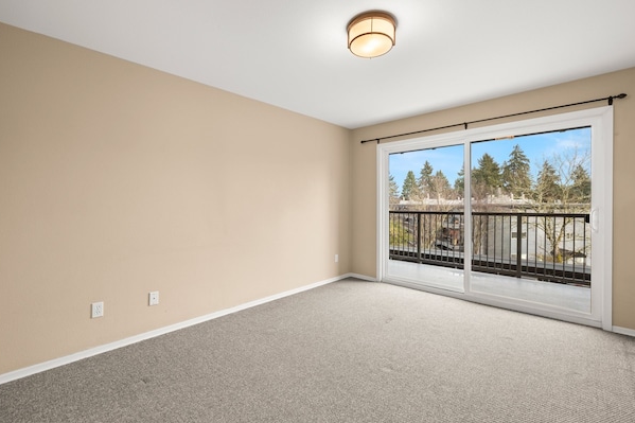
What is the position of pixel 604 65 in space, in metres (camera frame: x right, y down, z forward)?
(2.54, -1.29, 2.59)

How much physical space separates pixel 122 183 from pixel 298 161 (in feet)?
6.86

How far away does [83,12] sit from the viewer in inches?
76.9

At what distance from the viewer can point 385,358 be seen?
231 cm

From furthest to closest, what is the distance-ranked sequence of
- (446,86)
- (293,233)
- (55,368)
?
(293,233) → (446,86) → (55,368)

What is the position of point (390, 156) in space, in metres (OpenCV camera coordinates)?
(1.13, -0.85, 4.60)

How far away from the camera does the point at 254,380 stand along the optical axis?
2.04 metres

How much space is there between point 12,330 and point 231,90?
2694 millimetres

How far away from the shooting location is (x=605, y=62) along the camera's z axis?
2532mm

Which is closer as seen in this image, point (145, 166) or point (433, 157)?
point (145, 166)

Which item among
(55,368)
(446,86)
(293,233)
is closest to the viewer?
(55,368)

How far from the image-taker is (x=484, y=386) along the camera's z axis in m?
1.93

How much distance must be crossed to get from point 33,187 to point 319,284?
327cm

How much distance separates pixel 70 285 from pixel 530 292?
494cm

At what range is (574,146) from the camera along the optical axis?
316 cm

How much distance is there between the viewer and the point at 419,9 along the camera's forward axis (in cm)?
187

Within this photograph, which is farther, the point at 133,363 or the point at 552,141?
the point at 552,141

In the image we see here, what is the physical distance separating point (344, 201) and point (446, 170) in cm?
159

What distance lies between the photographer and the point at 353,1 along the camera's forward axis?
1.82 metres

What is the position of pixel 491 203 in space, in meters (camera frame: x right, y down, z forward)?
(2.26, -0.11, 3.85)

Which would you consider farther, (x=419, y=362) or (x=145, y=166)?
(x=145, y=166)

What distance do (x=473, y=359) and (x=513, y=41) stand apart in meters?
2.44

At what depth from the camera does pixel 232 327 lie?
294cm
